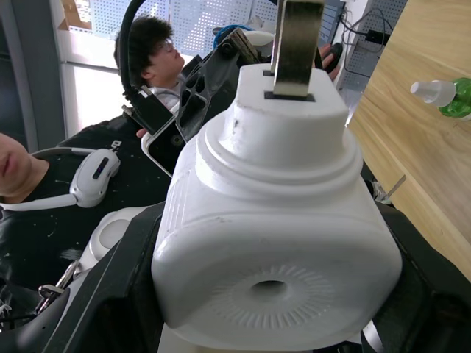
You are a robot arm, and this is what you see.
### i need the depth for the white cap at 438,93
I'd estimate 33 centimeters.

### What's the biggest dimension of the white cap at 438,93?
It measures roughly 5 centimeters.

